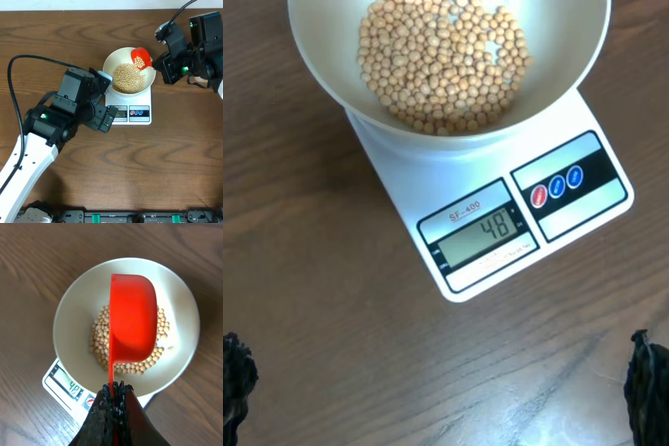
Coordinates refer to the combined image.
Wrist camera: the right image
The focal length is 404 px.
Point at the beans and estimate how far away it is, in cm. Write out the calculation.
Location: (440, 62)
Opposite edges: (359, 67), (527, 67)
Size in the image = 527 - 359 = 168 px
Actual size ≈ 10.9 cm
Distance = focal length · actual size / size in the image = 404 · 10.9 / 168 = 26.2 cm
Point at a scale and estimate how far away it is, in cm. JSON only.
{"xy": [414, 168], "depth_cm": 27.4}
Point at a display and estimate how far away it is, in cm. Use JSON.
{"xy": [485, 232], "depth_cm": 27.2}
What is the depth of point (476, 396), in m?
0.272
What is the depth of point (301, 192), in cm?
29.4
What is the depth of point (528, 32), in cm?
26.5
